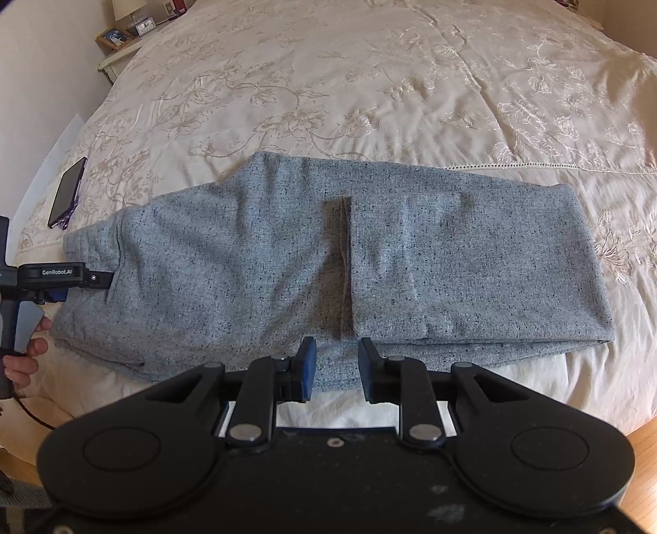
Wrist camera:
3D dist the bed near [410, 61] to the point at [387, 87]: 11 cm
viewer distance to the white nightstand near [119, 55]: 101 cm
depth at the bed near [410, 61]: 42 cm
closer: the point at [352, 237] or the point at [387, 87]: the point at [352, 237]
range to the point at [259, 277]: 27 cm
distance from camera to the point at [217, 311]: 26 cm
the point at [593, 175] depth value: 30 cm
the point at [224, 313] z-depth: 26 cm
